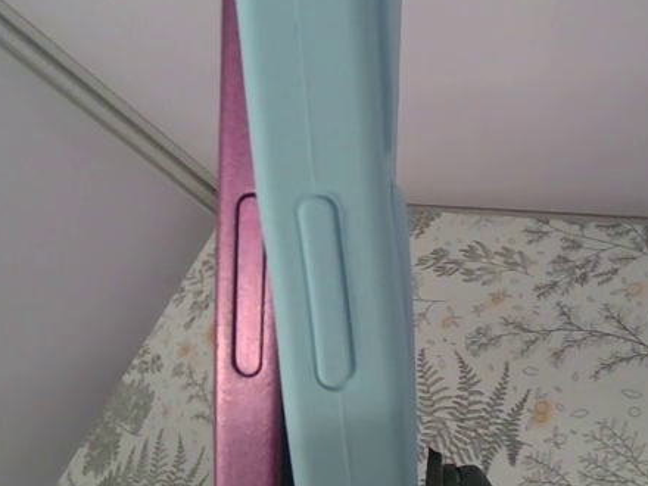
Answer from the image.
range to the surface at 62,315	716 millimeters.
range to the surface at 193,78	584 millimeters.
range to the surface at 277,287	60 millimeters.
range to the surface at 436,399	424 millimeters.
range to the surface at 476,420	394 millimeters.
